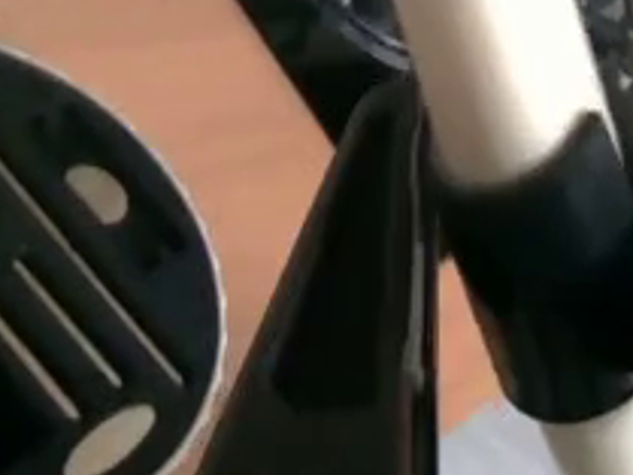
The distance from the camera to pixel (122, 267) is 26.8 centimeters.
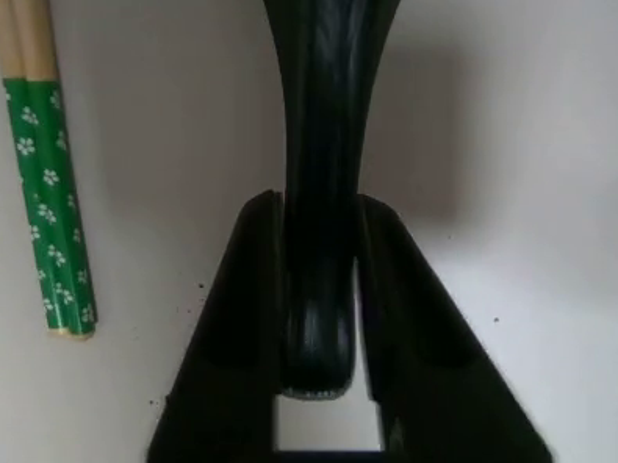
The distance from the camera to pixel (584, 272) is 15.4 centimeters.
